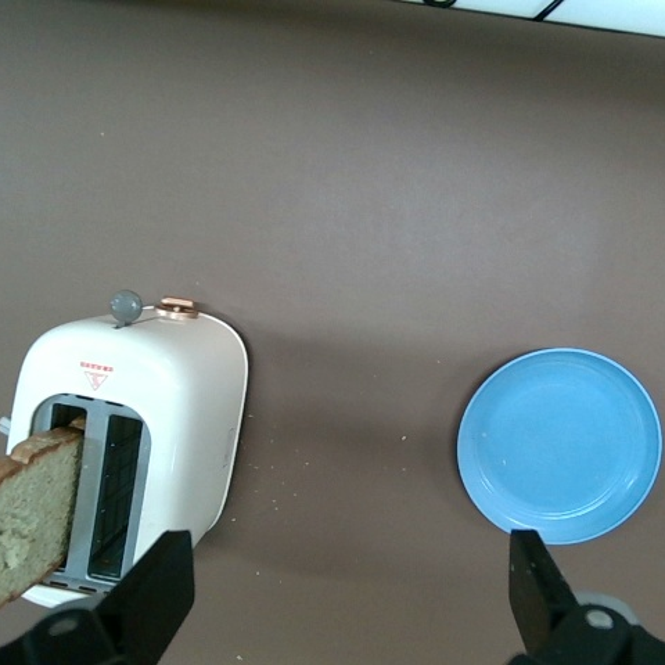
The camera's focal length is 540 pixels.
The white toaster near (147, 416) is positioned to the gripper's left.
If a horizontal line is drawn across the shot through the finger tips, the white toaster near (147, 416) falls above it.
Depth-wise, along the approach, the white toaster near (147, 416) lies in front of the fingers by 214 millimetres.
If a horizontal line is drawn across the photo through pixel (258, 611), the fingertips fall above it.
